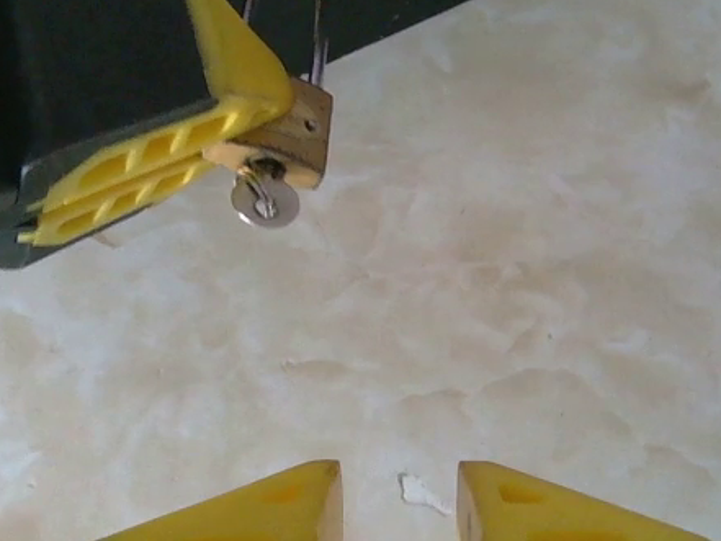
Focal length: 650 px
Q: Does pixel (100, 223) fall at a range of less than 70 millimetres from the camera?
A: No.
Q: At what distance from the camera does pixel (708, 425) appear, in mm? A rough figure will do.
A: Estimated at 170 millimetres.
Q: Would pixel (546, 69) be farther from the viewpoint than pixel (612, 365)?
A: Yes.
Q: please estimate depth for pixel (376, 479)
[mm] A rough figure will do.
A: That's 187 millimetres.
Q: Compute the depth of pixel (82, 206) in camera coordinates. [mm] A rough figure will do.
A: Somewhere near 128 millimetres.
